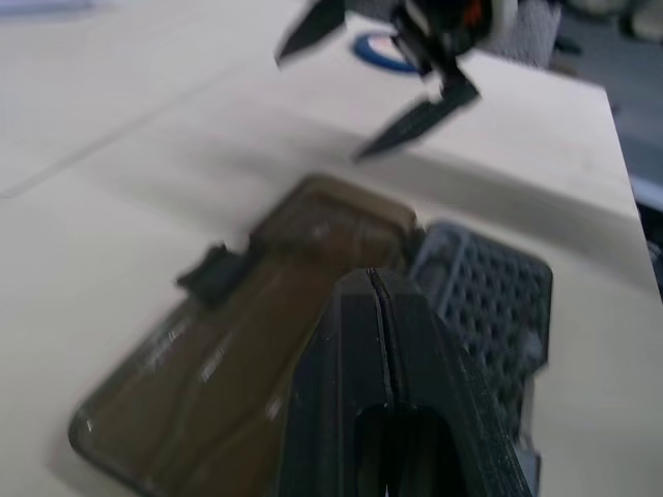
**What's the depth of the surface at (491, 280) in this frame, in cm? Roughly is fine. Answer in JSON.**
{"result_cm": 24}

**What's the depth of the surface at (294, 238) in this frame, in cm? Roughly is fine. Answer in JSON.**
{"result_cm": 25}

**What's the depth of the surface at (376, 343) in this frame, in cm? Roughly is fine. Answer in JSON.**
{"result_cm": 6}

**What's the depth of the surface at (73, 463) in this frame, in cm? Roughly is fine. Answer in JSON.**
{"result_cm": 15}

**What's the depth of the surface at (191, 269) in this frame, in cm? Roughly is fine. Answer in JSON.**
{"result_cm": 22}

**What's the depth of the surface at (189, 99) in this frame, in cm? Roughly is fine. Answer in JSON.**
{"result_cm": 36}

